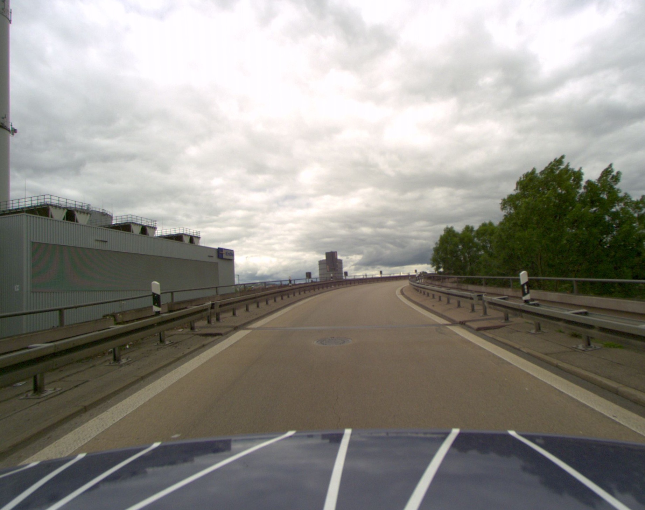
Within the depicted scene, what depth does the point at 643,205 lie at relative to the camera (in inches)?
410

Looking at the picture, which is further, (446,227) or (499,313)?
(446,227)

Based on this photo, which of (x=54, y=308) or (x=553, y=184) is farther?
(x=54, y=308)

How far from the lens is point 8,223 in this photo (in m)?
34.7

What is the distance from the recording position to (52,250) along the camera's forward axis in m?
36.0

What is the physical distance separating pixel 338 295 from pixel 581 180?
47.6ft

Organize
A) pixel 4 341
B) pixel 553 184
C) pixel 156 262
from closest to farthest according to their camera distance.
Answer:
pixel 553 184 → pixel 4 341 → pixel 156 262

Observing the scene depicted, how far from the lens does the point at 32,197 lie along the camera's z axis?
3817cm

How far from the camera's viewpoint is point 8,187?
207ft

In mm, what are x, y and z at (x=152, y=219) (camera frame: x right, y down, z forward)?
(-24995, -5096, 50474)

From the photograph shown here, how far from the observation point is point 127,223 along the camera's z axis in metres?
47.2

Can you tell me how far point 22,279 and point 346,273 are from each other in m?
31.8

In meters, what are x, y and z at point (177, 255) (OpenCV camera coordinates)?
(-22.52, 0.22, 52.69)

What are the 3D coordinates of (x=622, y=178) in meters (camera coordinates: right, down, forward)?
(11.02, -2.79, 10.86)

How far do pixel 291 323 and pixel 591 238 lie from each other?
10574 mm

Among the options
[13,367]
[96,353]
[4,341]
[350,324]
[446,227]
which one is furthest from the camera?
[4,341]

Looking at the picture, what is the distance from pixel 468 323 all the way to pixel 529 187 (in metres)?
7.64

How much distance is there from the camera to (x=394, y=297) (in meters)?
20.2

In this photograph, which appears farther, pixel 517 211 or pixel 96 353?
pixel 517 211

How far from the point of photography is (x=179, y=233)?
56955 mm

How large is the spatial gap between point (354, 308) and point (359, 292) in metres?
11.7

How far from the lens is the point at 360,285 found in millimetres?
38210

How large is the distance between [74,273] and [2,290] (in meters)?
5.62
